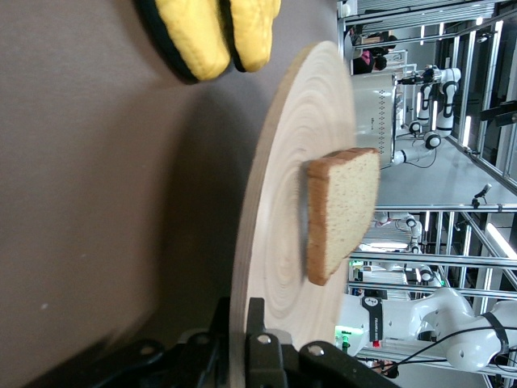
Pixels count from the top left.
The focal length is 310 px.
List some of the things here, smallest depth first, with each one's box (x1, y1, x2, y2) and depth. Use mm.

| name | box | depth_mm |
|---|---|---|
| yellow black glove | [135, 0, 280, 81] | 152 |
| bread slice | [307, 148, 380, 285] | 246 |

